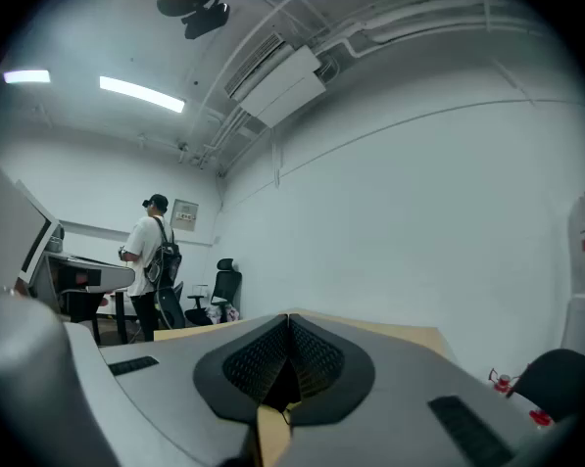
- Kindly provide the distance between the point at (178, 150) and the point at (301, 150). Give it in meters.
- About 2.12 m.
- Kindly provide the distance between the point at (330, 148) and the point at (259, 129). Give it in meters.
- About 1.48 m.
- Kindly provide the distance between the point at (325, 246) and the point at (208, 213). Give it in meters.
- About 2.39 m.
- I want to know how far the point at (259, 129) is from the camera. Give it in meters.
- About 2.08 m.
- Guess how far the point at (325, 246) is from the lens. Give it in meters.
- About 1.12 m.
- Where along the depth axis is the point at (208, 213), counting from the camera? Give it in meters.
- About 2.56 m.
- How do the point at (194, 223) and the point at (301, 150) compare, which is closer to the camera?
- The point at (301, 150).
